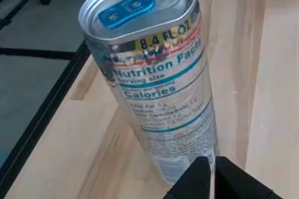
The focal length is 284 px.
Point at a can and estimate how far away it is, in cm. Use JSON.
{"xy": [156, 82], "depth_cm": 12.4}
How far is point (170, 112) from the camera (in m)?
0.14
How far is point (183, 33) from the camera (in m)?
0.11
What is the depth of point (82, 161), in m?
0.24
